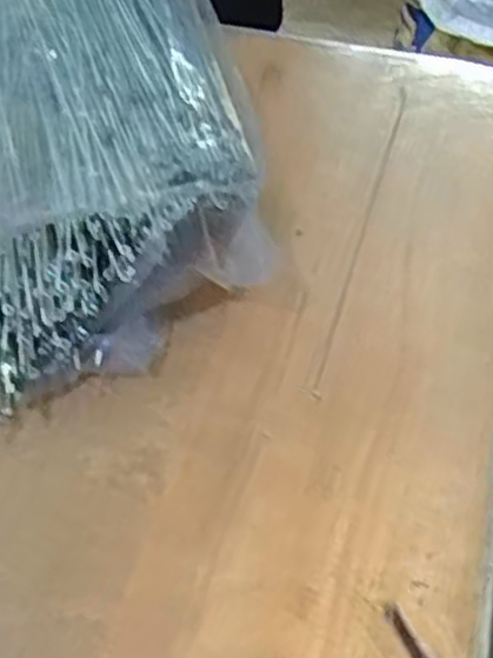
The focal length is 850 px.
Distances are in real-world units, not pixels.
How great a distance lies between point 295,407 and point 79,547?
0.274 feet

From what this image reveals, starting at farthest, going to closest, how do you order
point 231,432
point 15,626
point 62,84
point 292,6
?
1. point 292,6
2. point 62,84
3. point 231,432
4. point 15,626

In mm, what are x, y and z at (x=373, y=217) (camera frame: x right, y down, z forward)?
(53, -46, 349)

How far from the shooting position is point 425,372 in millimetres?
305

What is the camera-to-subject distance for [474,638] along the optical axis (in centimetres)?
24.9

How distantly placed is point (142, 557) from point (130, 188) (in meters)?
0.121

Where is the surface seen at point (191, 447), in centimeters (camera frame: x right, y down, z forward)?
(-1.8, 3.9, 28.6)

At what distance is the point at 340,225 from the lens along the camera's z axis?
0.341 meters

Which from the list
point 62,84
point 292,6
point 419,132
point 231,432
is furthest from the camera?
point 292,6

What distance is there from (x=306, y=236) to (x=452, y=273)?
0.060 meters

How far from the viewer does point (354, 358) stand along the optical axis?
1.010 ft

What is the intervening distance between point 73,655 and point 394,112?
0.256m

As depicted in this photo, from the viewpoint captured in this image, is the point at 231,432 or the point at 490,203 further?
the point at 490,203

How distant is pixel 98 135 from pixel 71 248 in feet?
0.172

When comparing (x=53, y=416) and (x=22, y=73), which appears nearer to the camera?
(x=53, y=416)

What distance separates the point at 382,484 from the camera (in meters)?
0.280

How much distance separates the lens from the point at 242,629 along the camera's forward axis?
0.254 m

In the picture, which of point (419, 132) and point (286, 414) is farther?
point (419, 132)

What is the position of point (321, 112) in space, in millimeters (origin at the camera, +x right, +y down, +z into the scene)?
(34, -97, 376)

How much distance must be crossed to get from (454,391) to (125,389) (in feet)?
0.380

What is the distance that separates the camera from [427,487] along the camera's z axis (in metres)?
0.278

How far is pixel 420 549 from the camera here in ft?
0.873

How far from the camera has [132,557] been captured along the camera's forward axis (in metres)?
0.266
